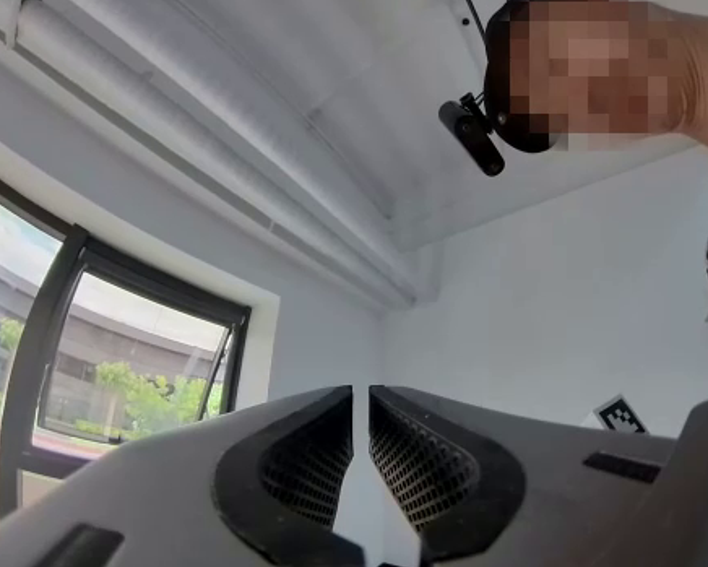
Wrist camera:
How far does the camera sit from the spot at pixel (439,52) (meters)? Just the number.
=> 1.298
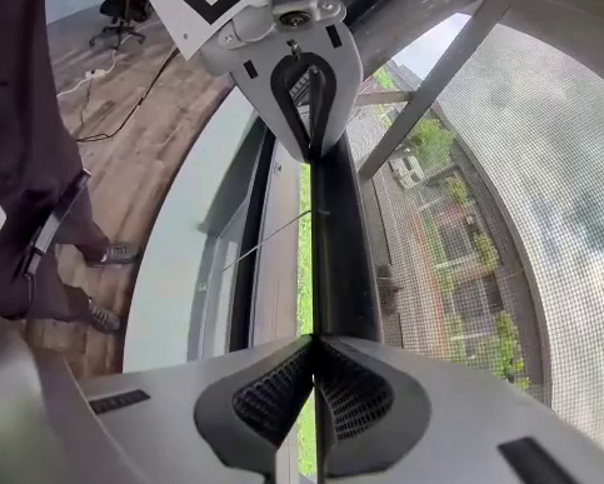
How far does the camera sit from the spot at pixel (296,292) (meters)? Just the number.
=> 0.366
